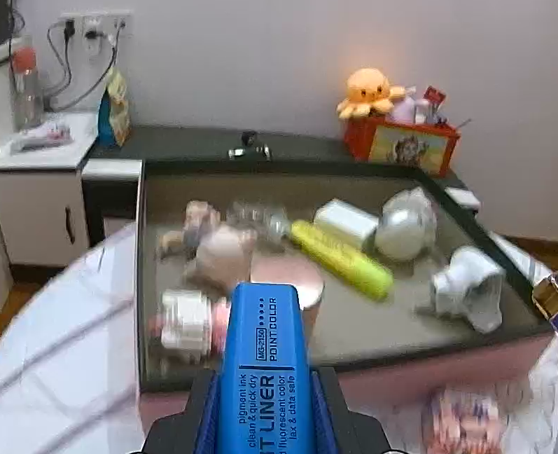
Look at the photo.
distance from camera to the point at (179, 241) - 34.1 cm
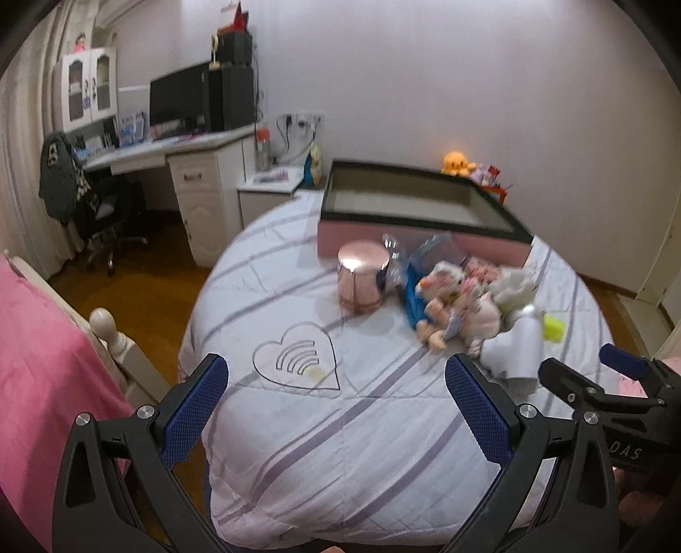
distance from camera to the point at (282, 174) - 131.4 cm
